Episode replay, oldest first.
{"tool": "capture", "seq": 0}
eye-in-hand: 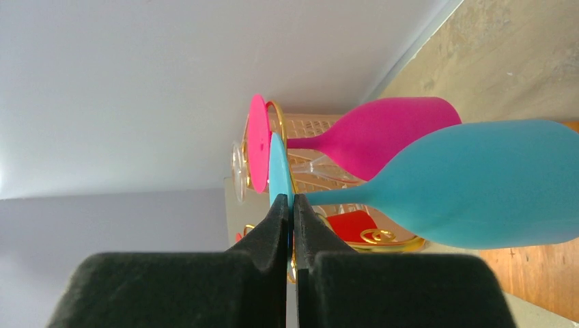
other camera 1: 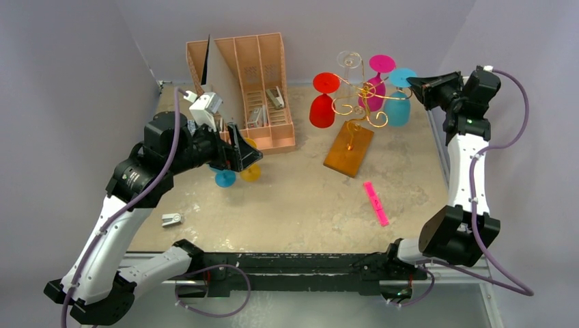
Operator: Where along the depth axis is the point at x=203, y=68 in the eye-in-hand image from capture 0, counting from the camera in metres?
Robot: roughly 0.501 metres
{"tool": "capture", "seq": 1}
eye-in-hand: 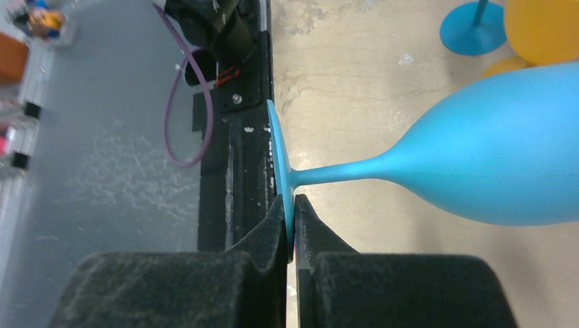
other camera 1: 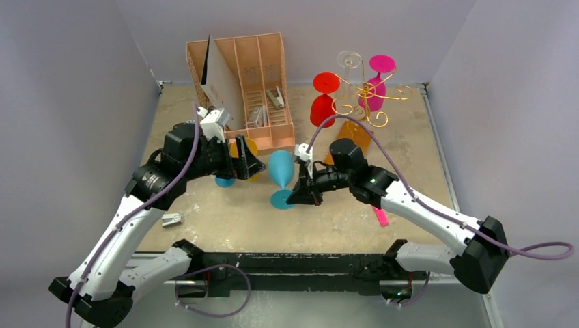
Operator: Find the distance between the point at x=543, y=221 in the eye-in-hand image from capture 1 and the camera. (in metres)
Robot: roughly 0.129 metres
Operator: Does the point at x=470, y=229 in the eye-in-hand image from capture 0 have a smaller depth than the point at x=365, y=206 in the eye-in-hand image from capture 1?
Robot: yes
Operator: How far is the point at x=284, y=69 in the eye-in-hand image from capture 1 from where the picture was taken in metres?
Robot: roughly 0.429 metres
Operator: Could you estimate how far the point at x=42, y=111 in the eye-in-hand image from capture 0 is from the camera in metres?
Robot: roughly 0.534 metres
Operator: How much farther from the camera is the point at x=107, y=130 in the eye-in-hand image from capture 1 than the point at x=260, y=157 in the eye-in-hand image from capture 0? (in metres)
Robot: 0.273 metres
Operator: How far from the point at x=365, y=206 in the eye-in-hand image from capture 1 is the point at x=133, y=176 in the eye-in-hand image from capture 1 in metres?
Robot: roughly 0.356 metres
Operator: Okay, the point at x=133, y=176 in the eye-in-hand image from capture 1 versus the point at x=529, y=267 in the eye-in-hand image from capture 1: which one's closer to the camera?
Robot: the point at x=529, y=267 in the eye-in-hand image from capture 1
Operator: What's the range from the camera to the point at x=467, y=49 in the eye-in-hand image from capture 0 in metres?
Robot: roughly 0.437 metres
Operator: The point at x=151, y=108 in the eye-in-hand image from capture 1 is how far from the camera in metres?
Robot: roughly 0.488 metres
